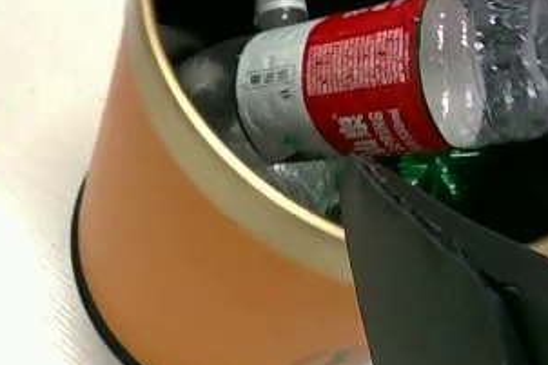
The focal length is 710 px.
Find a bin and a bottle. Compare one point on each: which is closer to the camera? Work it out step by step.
Bin: at (213, 284), depth ≈ 30.8 cm
Bottle: at (463, 66), depth ≈ 26.5 cm
Comparison: 26.5 < 30.8
Closer to the camera: bottle
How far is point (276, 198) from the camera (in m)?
0.24
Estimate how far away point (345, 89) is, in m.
0.29
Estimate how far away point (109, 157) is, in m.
0.35
